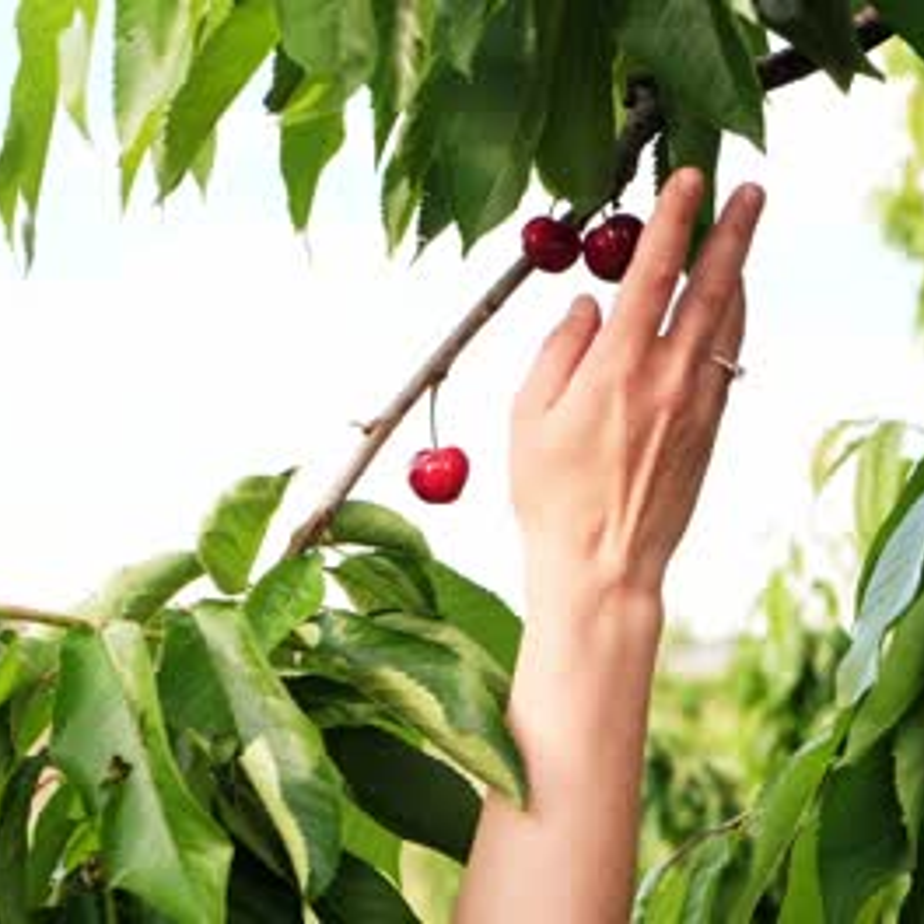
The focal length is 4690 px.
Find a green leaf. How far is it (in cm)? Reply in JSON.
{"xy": [278, 750], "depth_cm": 181.2}
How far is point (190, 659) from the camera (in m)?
1.843
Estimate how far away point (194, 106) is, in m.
1.876
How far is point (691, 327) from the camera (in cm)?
195.7
